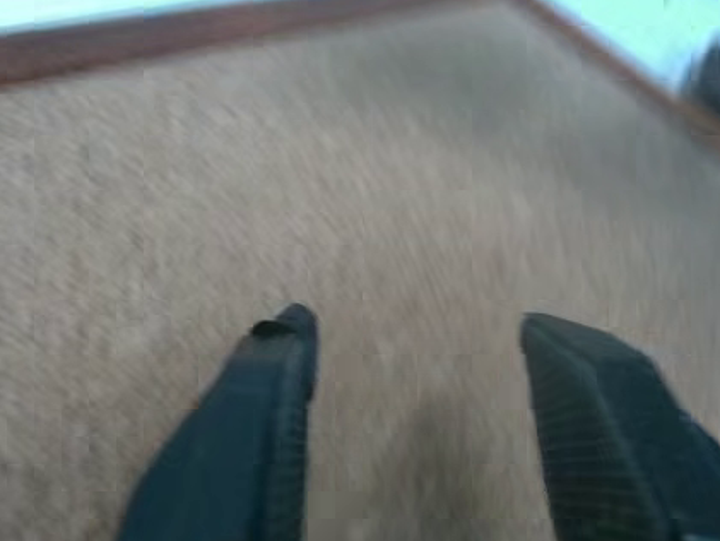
Work out how far the spot at (x=418, y=206) is from the spot at (x=188, y=281). I need it in centimeters. Answer in a sentence. Answer: A straight line from the spot at (x=418, y=206) to the spot at (x=188, y=281) would be 7 cm long.
Say the depth of the spot at (x=325, y=208). I need it in centimeters. Answer in a sentence. Answer: From the lens, the spot at (x=325, y=208) is about 17 cm away.
I'm trying to tell which is farther from the camera, the spot at (x=418, y=206) or the spot at (x=188, y=281). Answer in a sentence. Answer: Of the spot at (x=418, y=206) and the spot at (x=188, y=281), the one sitting further away is the spot at (x=418, y=206).
